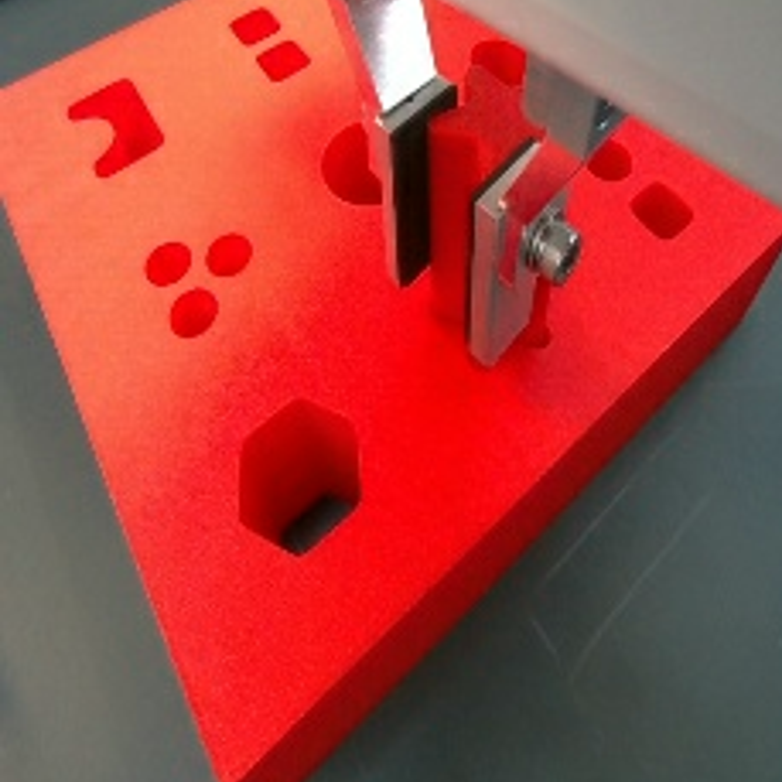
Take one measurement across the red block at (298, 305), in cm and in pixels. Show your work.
True size ≈ 24.1 cm
Edges: (49, 71), (539, 532)
Size in the image = √((539 − 49)² + (532 − 71)²) = 673 px
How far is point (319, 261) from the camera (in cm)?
17.9
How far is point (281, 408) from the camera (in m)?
0.156
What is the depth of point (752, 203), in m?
0.194
